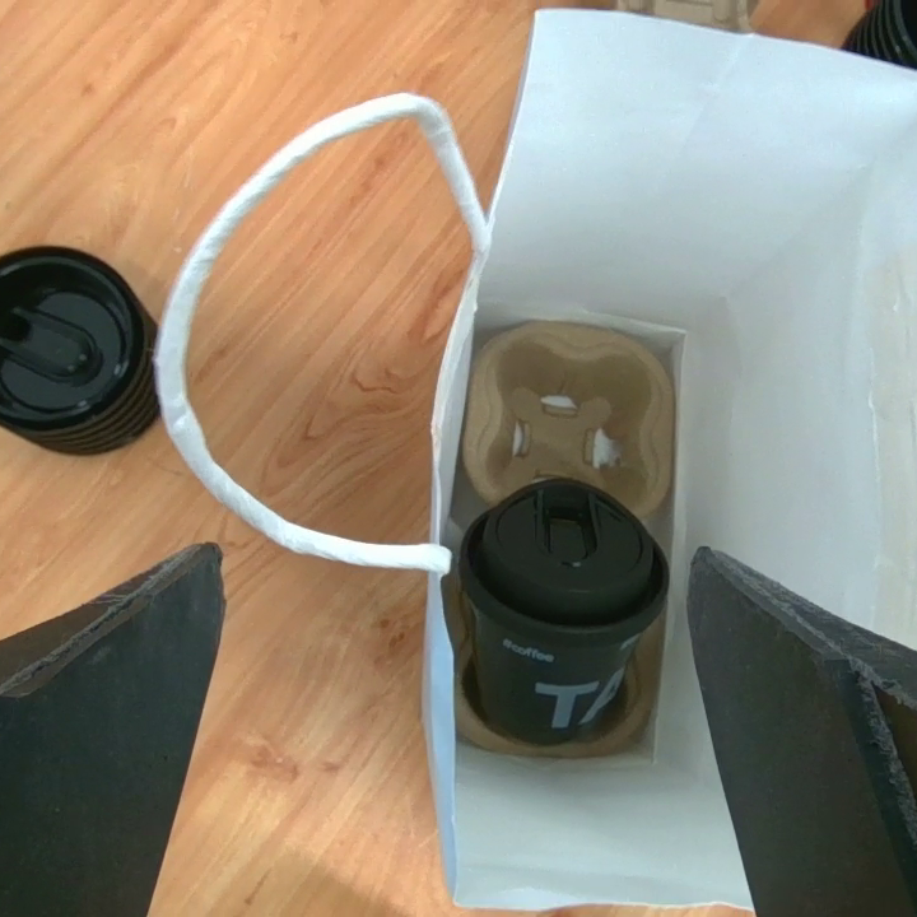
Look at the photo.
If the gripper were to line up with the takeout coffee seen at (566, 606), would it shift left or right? Going by the photo, right.
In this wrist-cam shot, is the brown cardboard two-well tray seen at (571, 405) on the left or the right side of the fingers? Right!
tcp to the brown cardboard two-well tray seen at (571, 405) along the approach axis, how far 24.4 cm in the pointing direction.
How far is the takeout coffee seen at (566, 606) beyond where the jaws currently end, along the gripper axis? It's 8.7 cm.
